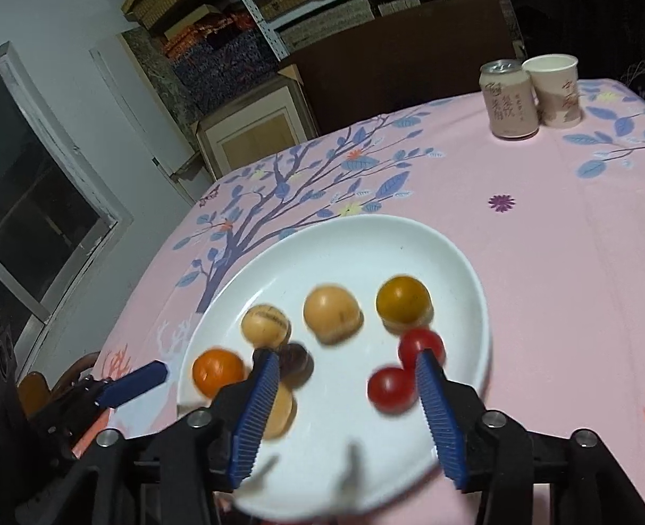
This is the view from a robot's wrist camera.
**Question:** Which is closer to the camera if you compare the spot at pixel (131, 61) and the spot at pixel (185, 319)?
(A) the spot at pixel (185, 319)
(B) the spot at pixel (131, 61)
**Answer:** A

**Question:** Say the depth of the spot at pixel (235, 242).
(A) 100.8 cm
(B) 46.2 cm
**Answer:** B

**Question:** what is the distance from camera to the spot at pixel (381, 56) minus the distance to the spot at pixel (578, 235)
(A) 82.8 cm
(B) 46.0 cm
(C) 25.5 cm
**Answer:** A

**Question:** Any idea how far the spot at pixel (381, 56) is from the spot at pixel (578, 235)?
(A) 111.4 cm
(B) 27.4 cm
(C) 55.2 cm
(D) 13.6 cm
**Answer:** A

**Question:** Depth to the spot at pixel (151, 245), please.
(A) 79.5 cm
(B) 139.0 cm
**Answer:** B

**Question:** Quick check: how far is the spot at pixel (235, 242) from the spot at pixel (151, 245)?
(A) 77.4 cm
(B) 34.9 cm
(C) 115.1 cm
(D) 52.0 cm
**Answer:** C

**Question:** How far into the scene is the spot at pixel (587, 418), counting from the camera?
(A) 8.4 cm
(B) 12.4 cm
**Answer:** B

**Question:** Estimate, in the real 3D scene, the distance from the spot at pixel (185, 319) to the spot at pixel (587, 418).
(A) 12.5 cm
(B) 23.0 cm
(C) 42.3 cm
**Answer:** C

